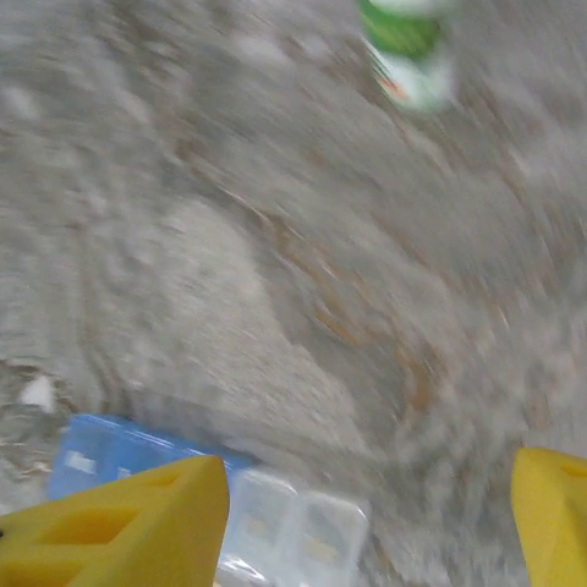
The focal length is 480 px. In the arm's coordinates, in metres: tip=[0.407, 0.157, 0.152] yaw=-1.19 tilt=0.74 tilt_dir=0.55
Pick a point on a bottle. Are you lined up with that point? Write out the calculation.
Bottle: at (409, 49)
Where the gripper would land if lowered vertically: (412, 452)
Gap right in the picture ≈ 0.011 m
Gap up in the picture ≈ 0.155 m
Picture right, in the arm's axes = (cos(yaw), sin(yaw)) = (cos(-1.19), sin(-1.19)) = (0.372, -0.928)
Picture up, in the arm's axes = (-sin(yaw), cos(yaw)) = (0.928, 0.372)
Move = gap right × picture right + gap up × picture up = 0.011 × (0.372, -0.928) + 0.155 × (0.928, 0.372) = (0.148, 0.047) m
New position = tip + move = (0.407, 0.157) + (0.148, 0.047) = (0.555, 0.204) m
Distance to move = √(0.148² + 0.047²) = 0.155 m
Lined up (within 0.02 m)? 0.155 ≥ 0.02, so no
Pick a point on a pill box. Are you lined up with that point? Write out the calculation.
Pill box: at (107, 446)
Where the gripper would land if lowered vertically: (412, 452)
Gap right in the picture ≈ -0.135 m
Gap up in the picture ≈ 0.004 m
Picture right, in the arm's axes = (cos(yaw), sin(yaw)) = (cos(-1.19), sin(-1.19)) = (0.372, -0.928)
Picture up, in the arm's axes = (-sin(yaw), cos(yaw)) = (0.928, 0.372)
Move = gap right × picture right + gap up × picture up = -0.135 × (0.372, -0.928) + 0.004 × (0.928, 0.372) = (-0.047, 0.127) m
New position = tip + move = (0.407, 0.157) + (-0.047, 0.127) = (0.360, 0.284) m
Distance to move = √((-0.047)² + 0.127²) = 0.135 m
Lined up (within 0.02 m)? 0.135 ≥ 0.02, so no
